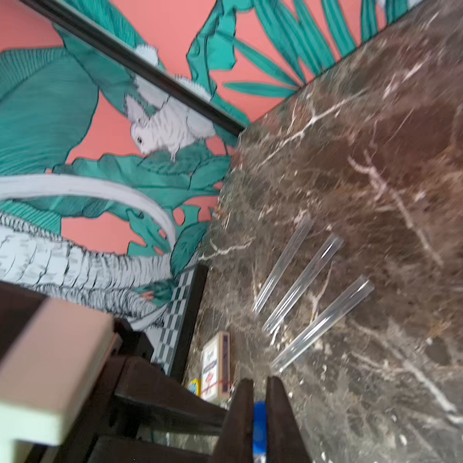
the test tube @ (361, 288) approach depth from fingertips - 12.9 cm
the test tube @ (361, 288) left/right of gripper - Right
